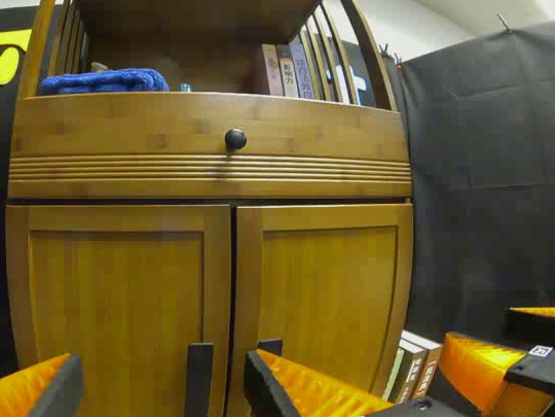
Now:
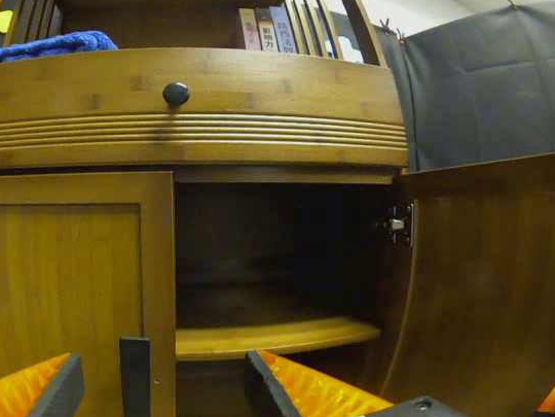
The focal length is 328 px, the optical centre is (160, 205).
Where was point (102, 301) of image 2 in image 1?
[167, 315]
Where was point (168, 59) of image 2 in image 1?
[224, 104]
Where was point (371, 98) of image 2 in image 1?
[384, 140]
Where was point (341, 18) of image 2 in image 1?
[352, 47]
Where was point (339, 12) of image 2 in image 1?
[350, 42]
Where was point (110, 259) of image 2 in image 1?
[176, 279]
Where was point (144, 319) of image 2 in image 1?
[203, 333]
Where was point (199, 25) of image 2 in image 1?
[221, 54]
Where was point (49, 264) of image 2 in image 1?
[121, 284]
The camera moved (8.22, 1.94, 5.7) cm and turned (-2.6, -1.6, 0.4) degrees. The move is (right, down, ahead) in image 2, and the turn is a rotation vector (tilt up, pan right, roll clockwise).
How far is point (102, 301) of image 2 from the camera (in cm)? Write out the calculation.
In image 1: (167, 315)
Lens distortion: too large to triangulate
Estimated depth ≈ 33.1 cm
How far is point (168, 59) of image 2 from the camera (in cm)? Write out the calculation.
In image 1: (224, 104)
Lens distortion: too large to triangulate
Estimated depth ≈ 32.8 cm
